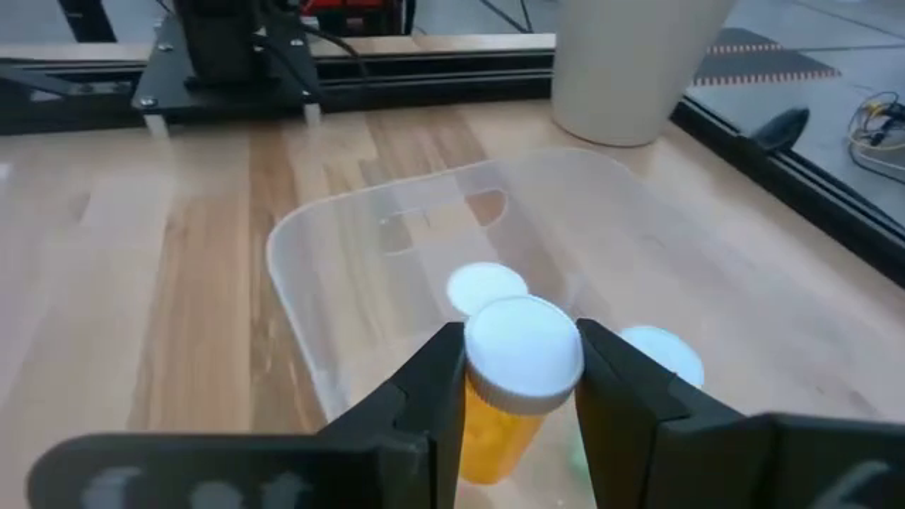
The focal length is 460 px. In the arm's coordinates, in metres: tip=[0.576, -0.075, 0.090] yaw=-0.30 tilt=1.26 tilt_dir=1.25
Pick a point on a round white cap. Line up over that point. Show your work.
Round white cap: pixel (519, 371)
Spot straight below the gripper: (498, 335)
Error right in the picture ≈ 0.002 m
Error up in the picture ≈ -0.017 m
Picture right, in the arm's axes = (cos(yaw), sin(yaw)) = (cos(-0.30), sin(-0.30)) = (0.955, -0.296)
Picture up, in the arm's axes = (-sin(yaw), cos(yaw)) = (0.296, 0.955)
Move = error right × picture right + error up × picture up = 0.002 × (0.955, -0.296) + (-0.017) × (0.296, 0.955) = (-0.003, -0.017) m
Target = tip + move = (0.576, -0.075) + (-0.003, -0.017) = (0.573, -0.092) m
Length of the move = √((-0.003)² + (-0.017)²) = 0.017 m
Lined up already (within 0.02 m)? 0.017 < 0.02, so yes
